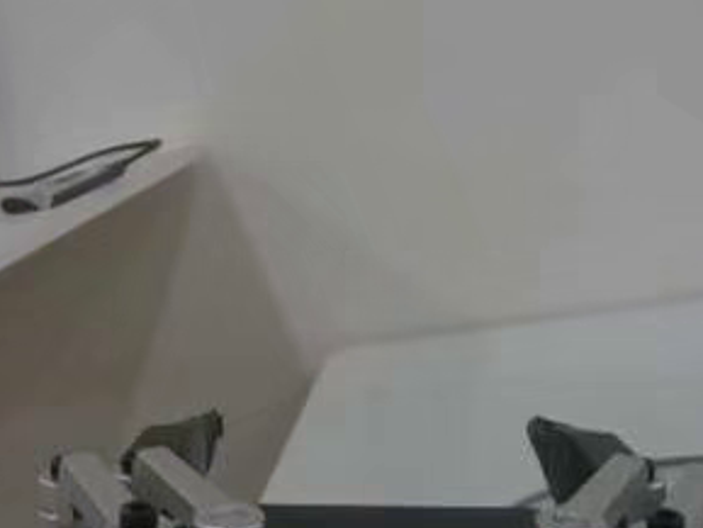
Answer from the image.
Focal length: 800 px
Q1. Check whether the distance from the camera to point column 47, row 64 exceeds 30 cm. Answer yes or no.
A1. Yes.

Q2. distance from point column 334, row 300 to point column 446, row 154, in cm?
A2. 16.4 cm.

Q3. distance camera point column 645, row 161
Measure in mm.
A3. 635 mm.

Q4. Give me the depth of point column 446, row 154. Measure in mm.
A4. 662 mm.

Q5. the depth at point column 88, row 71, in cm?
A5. 69.5 cm.

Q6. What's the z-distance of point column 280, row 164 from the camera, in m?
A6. 0.690 m.

